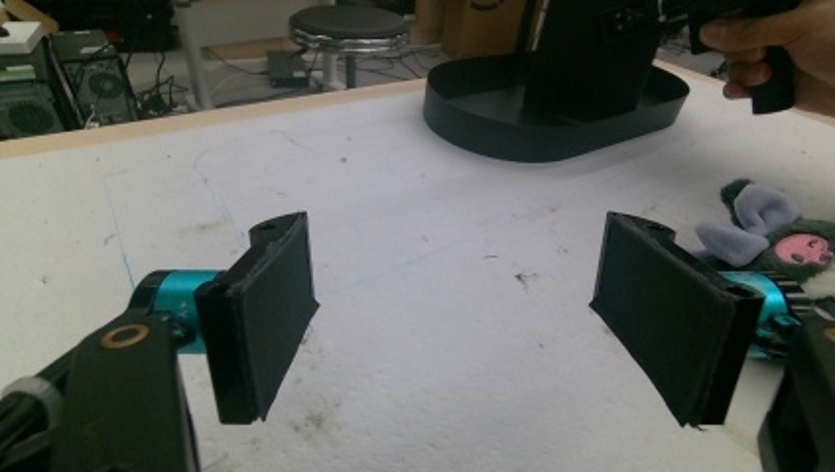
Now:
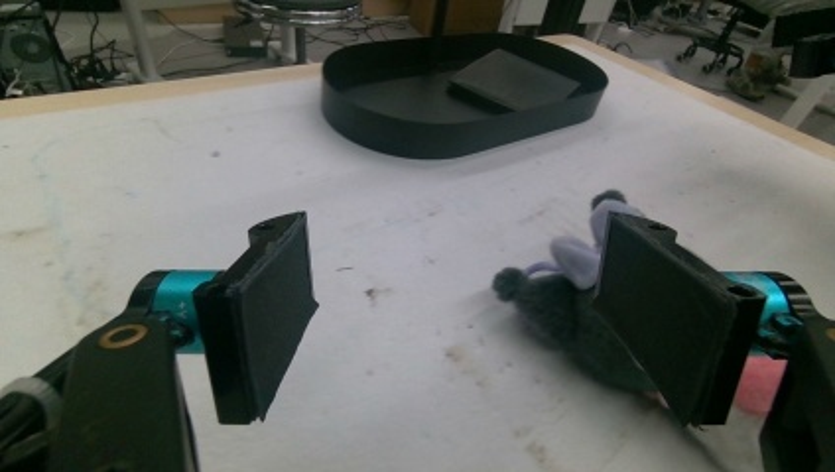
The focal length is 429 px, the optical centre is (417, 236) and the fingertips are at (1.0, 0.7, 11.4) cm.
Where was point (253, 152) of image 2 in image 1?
[375, 158]
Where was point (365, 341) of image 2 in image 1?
[528, 318]
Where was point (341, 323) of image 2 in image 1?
[502, 302]
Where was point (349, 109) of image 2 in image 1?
[457, 116]
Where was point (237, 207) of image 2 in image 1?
[376, 204]
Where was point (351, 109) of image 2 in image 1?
[459, 116]
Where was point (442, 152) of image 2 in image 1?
[545, 156]
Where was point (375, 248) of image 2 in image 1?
[511, 239]
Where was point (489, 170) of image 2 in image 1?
[592, 171]
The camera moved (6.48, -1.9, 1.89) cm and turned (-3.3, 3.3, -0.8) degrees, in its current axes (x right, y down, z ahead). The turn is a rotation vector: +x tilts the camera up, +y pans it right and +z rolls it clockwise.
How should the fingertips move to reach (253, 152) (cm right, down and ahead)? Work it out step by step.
Match in image 1: (375, 158)
Lens distortion: small
With the camera's turn undone = (375, 158) rotated by (3.3, -3.3, 0.8) degrees = (350, 131)
Shift in x = 350 − 253 = 97 px
Pixels from centre = 350 − 417 = -67 px
Depth = (focal length × move right − pixels from centre × move ahead) / shift = (429 × 6.48 − (-67) × 1.89) / 97 = (2779.92 − (-126.63)) / 97 = 2906.55 / 97 = 30.0 cm
Right of the camera = (x − centre x) × depth / focal length = (253 − 417) × 30.0 / 429 = -11.5 cm
Down from the camera = (y − centre y) × depth / focal length = (152 − 236) × 30.0 / 429 = -5.9 cm
Offset = (right, down, depth) − fingertips = (-11.5, -5.9, 30.0) − (1.0, 0.7, 11.4) = (-12.5, -6.6, 18.6) cm
Between the fingers? no
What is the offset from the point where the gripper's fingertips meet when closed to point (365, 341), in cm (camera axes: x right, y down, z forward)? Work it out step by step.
Match in image 1: (528, 318)
Lens distortion: small
With the camera's turn undone = (528, 318) rotated by (3.3, -3.3, 0.8) degrees = (500, 293)
Shift in x = 500 − 365 = 135 px
Pixels from centre = 500 − 417 = 83 px
Depth = (focal length × move right − pixels from centre × move ahead) / shift = (429 × 6.48 − 83 × 1.89) / 135 = (2779.92 − 156.87) / 135 = 2623.05 / 135 = 19.4 cm
Right of the camera = (x − centre x) × depth / focal length = (365 − 417) × 19.4 / 429 = -2.4 cm
Down from the camera = (y − centre y) × depth / focal length = (341 − 236) × 19.4 / 429 = 4.7 cm
Offset = (right, down, depth) − fingertips = (-2.4, 4.7, 19.4) − (1.0, 0.7, 11.4) = (-3.4, 4.0, 8.0) cm
Between the fingers? no
